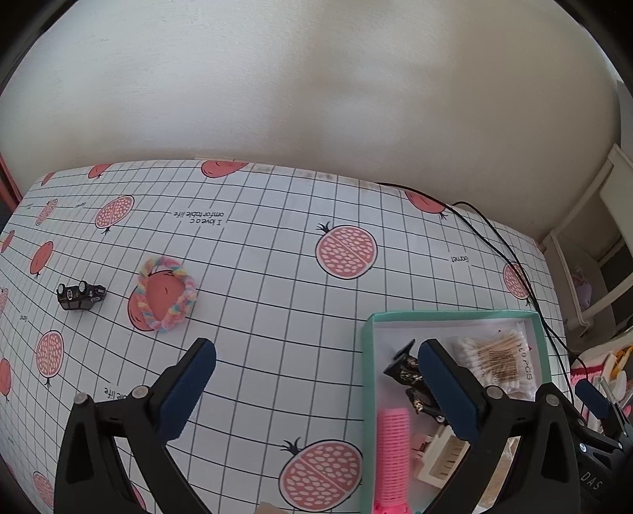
From where the picture was taken, point (384, 358) is about 0.19 m away.
The distance from the camera to point (337, 258) is 0.24 m.
Looking through the camera, point (427, 271) is about 0.25 m away.
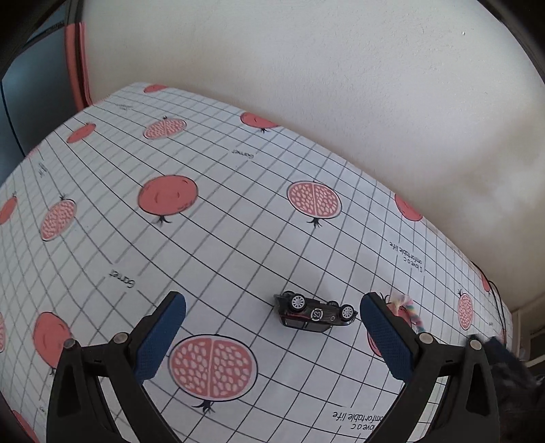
From where the picture was taken, point (157, 388) is about 0.12 m away.
The distance from the camera to point (354, 140) is 0.35 m.
Looking through the camera, point (110, 237) is about 0.17 m away.
